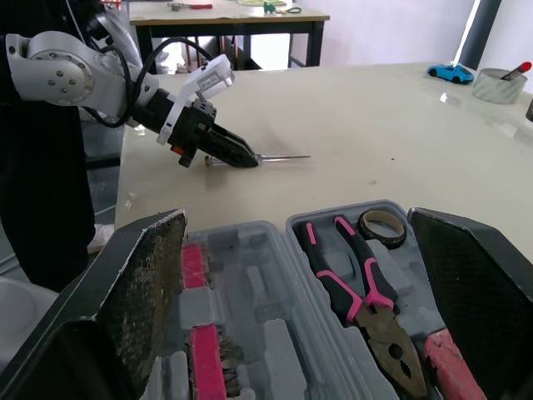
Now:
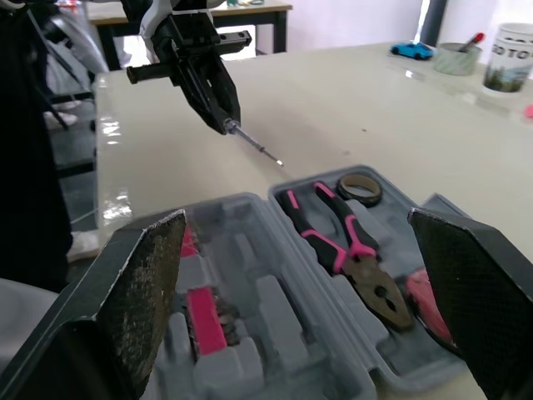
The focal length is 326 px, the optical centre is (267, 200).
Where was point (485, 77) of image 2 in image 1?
[528, 109]
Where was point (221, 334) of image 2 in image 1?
[222, 382]
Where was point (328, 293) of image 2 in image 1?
[338, 347]
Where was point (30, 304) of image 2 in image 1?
[42, 307]
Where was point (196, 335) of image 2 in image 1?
[196, 380]
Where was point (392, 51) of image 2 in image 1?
[430, 72]
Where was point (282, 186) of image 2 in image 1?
[302, 217]
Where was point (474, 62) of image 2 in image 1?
[517, 90]
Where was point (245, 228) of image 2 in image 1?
[258, 260]
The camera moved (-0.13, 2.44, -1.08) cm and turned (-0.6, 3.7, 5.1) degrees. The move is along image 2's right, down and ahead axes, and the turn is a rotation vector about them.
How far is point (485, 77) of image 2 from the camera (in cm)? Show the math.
In image 1: (528, 109)
Lens distortion: too large to triangulate
Depth ≈ 55.9 cm
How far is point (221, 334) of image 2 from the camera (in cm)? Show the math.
In image 1: (222, 382)
Lens distortion: small
Without the rotation = (222, 382) rotated by (0.6, -3.7, -5.1) degrees = (217, 383)
Shift in y = 383 - 334 = 49 px
Pixels from centre = 383 - 200 = 183 px
Depth = (focal length · move down - pixels from centre · move ahead) / shift = (326 · 2.44 - 183 · (-1.08)) / 49 = (795.44 - (-197.64)) / 49 = 993.08 / 49 = 20.3 cm
